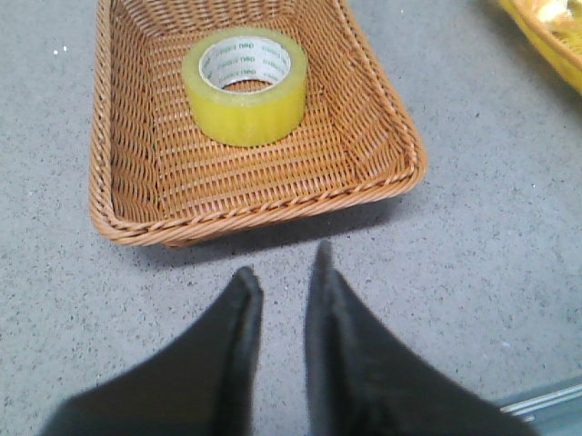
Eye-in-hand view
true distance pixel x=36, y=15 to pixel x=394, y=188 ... 515 mm
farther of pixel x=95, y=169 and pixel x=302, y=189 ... pixel x=302, y=189
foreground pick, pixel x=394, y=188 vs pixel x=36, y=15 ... pixel x=394, y=188
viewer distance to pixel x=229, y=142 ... 403 mm
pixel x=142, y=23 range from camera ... 501 mm
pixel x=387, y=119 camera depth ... 362 mm
